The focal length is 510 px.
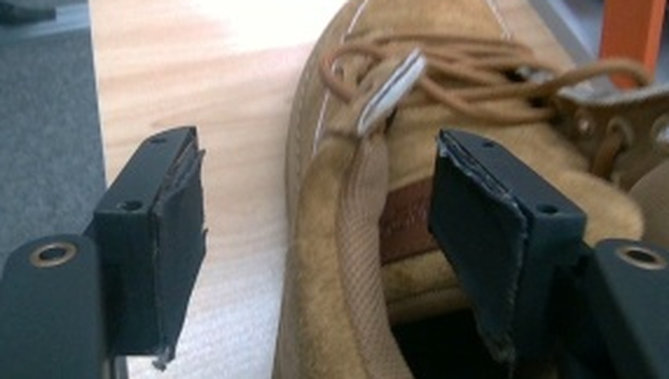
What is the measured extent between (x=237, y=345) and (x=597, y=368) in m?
0.171

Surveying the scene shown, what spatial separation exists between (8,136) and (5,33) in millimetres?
291

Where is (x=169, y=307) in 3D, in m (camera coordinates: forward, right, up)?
(0.083, -0.028, -0.020)

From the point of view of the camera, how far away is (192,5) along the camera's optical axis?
31.4 centimetres

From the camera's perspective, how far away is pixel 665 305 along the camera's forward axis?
67 mm

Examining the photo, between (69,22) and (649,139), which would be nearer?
(649,139)

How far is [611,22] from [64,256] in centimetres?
30.5

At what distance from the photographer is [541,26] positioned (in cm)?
33.4

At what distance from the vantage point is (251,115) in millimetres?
278

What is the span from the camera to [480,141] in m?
0.106

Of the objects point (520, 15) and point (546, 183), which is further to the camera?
point (520, 15)

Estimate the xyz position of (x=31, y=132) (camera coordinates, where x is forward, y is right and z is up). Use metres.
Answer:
(0.966, -0.613, 0.115)

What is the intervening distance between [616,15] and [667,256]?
25.5 cm

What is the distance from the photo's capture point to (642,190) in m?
0.128

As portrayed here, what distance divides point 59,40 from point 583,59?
1111mm

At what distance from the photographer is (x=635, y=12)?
274mm

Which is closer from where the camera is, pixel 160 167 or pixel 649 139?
pixel 160 167

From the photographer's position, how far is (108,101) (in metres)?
0.274

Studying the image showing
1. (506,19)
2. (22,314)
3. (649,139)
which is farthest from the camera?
(506,19)

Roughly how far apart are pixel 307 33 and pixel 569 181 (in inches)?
8.88

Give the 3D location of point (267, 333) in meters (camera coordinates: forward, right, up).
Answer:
(0.224, -0.030, -0.063)

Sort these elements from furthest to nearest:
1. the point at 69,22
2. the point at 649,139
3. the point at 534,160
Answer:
the point at 69,22 → the point at 534,160 → the point at 649,139

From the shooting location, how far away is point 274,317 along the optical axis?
0.746ft
